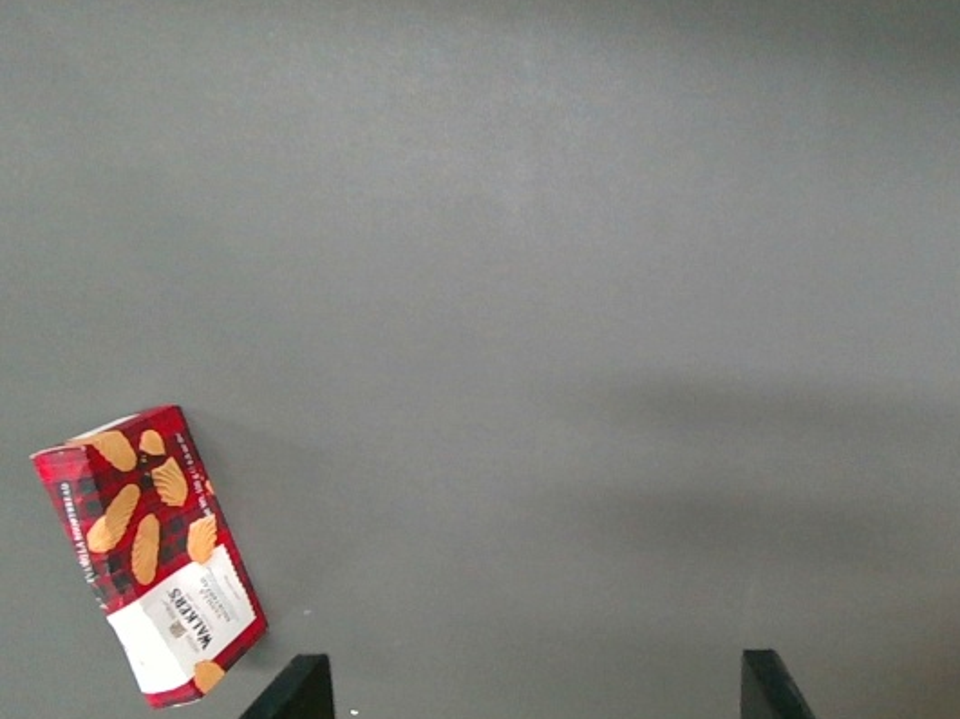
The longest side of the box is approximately 214 millimeters.
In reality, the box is 114 millimeters wide.
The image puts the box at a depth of 526 millimeters.
